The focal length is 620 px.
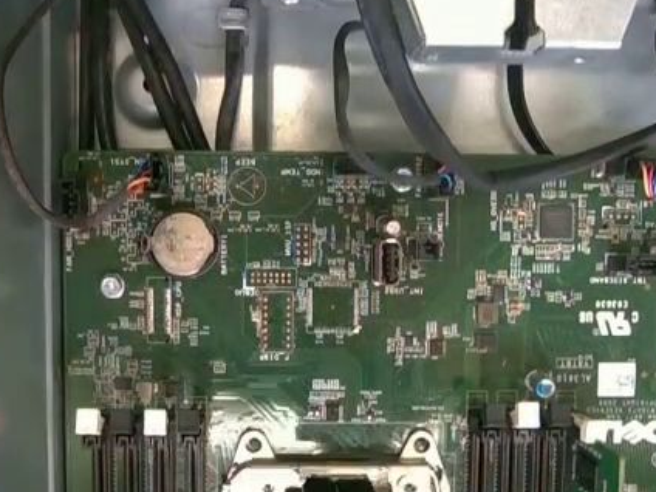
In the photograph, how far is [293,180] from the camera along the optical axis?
0.666 ft

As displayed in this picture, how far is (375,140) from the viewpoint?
21.7 centimetres

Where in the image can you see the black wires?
(342, 79)

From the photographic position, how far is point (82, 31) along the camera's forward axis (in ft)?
0.690

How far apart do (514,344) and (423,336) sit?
3.1 centimetres

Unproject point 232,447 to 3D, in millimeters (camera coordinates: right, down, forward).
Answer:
(-32, 68, 202)

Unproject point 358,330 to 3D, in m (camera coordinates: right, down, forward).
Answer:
(0.010, 0.028, 0.205)

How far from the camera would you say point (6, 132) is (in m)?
0.157

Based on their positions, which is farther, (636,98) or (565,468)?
(636,98)

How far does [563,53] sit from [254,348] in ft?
0.417

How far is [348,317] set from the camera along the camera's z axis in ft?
0.671

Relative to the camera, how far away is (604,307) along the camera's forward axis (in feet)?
0.691

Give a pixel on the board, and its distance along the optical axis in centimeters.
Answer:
[333,310], 20.4 centimeters

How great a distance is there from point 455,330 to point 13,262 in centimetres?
13.9

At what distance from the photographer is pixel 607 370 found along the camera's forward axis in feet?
0.691

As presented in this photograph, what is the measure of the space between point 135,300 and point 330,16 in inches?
4.69

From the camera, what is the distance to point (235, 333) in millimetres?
202
